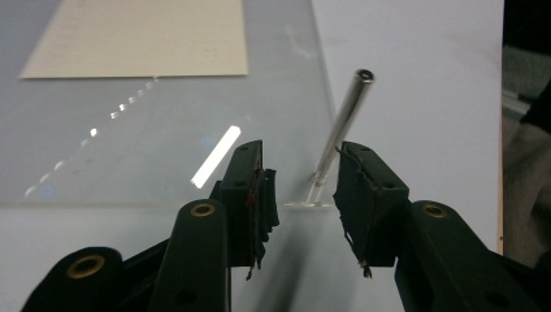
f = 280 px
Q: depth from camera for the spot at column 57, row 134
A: 5.8 inches.
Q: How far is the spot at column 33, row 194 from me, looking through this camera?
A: 5.0 inches.
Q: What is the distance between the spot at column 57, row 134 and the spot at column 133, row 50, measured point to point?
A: 2.9 inches.
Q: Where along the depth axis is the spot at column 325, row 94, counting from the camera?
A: 7.1 inches.
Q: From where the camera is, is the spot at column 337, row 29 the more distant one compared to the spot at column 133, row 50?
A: Yes.
